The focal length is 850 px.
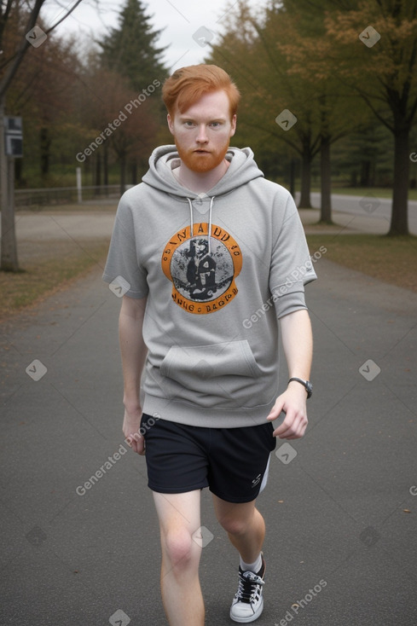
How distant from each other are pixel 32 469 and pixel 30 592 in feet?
5.56

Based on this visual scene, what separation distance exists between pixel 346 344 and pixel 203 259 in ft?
21.4

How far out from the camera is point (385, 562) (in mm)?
3893

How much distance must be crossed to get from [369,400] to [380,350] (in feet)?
6.33

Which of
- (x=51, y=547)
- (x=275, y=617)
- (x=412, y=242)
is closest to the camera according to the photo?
(x=275, y=617)

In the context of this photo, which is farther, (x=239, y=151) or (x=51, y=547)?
(x=51, y=547)

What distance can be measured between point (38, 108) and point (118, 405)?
4000 cm

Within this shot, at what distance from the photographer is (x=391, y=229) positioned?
25.5 meters

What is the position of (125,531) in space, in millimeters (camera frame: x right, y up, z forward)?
(-418, -1105, 4270)

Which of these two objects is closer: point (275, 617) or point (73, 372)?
point (275, 617)

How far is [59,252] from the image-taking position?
70.3 ft

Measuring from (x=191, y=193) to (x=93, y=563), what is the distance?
1.92 m

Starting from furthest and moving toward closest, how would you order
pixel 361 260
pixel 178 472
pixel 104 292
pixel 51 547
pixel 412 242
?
1. pixel 412 242
2. pixel 361 260
3. pixel 104 292
4. pixel 51 547
5. pixel 178 472

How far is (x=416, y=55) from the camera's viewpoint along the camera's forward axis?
886 inches

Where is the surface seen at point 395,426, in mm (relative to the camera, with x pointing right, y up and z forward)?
(1344, -819, 6082)

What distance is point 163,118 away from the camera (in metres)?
67.9

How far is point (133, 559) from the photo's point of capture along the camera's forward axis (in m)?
3.94

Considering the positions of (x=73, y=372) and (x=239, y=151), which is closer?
(x=239, y=151)

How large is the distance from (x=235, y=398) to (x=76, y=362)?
5.75 metres

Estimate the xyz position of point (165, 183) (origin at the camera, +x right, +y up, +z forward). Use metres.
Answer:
(-0.15, 0.45, 2.92)

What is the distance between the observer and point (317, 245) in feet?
77.8

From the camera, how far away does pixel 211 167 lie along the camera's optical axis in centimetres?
282

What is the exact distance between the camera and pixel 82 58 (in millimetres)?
61531
